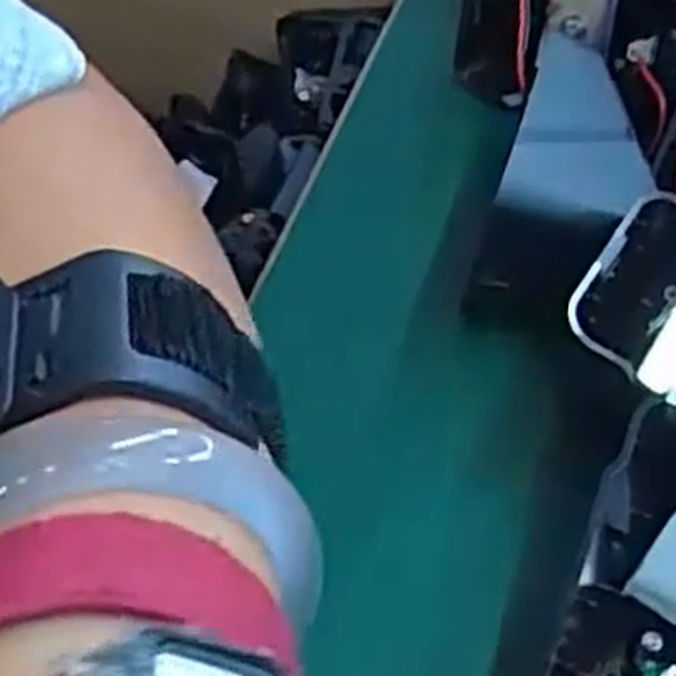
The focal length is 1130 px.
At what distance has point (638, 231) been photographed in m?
0.226

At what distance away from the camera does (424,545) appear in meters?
0.223

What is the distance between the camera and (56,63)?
241 millimetres

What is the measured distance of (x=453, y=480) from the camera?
0.765 ft

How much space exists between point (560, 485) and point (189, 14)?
541 mm

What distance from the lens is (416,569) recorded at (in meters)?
0.219

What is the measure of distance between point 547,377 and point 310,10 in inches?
18.86

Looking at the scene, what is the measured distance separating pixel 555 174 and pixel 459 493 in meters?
0.070

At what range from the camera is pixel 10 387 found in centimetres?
18.1

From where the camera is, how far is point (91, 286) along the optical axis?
195mm

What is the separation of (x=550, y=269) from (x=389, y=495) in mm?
61

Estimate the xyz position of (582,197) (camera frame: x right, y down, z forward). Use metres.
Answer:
(0.052, -0.030, 0.237)

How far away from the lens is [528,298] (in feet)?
0.819

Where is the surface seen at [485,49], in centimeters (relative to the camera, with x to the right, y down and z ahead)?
(4.1, -8.0, 31.3)

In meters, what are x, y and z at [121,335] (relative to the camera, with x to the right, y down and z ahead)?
(-0.033, 0.000, 0.183)

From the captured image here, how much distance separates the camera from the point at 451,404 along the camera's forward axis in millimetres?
250

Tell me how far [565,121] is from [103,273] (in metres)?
0.108

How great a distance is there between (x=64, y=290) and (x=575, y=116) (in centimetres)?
11.9
